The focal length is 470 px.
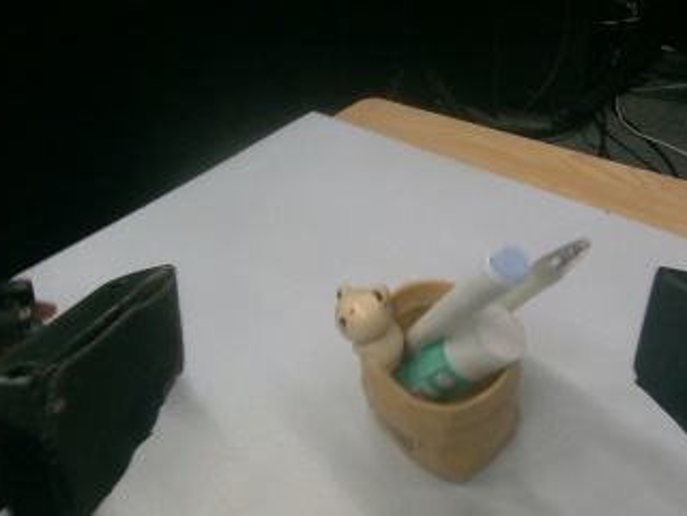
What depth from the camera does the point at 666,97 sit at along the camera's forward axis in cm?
159.9

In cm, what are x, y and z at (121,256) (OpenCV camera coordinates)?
(-21.8, -0.1, 46.6)

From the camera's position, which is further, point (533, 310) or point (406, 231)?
point (406, 231)

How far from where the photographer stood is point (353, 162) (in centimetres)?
50.3

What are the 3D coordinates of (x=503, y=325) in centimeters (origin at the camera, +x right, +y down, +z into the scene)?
(6.8, 2.9, 19.5)

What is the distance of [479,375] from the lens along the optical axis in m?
0.20

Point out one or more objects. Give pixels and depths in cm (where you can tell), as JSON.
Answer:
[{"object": "white pen", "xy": [464, 297]}, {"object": "green-and-white tube", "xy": [454, 360], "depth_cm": 20.5}, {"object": "metal-clipped pen", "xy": [554, 261], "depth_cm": 18.0}]

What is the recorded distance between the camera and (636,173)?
0.42 m

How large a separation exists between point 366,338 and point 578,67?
1.58 m

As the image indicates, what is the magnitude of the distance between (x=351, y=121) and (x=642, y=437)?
0.49 metres

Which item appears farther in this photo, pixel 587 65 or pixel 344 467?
pixel 587 65

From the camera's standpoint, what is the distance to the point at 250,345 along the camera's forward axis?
1.126ft

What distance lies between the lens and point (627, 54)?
5.256ft

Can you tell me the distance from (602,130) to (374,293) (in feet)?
5.31

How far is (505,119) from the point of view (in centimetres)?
165.4

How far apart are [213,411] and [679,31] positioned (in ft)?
6.54

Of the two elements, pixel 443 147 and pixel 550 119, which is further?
pixel 550 119

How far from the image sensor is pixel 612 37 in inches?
59.56
